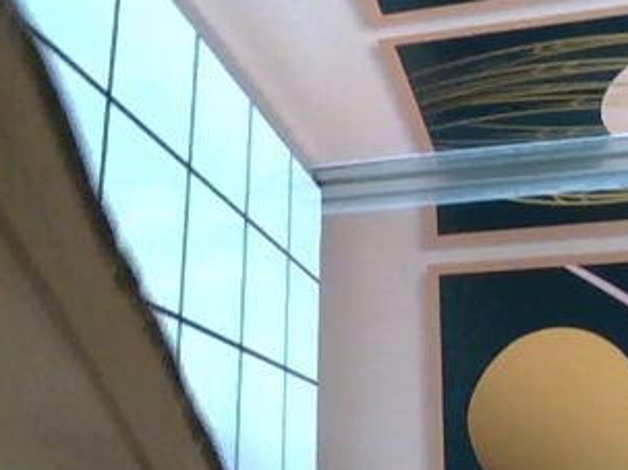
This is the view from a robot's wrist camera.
How distant is the spot at pixel (587, 425) from the spot at pixel (488, 425), in inches? Roughly is fine. Answer: around 4 inches
Camera-to-spot at pixel (622, 330) range, in inches? Roughly is fine. Answer: around 31 inches
The spot at pixel (369, 435) — depth, in inches? Roughly is fine. Answer: around 32 inches
Would you say the spot at pixel (287, 303) lies more than 48 inches from where the camera is? Answer: no
Depth reading at the spot at pixel (200, 363), in inches? Roughly is fine. Answer: around 21 inches
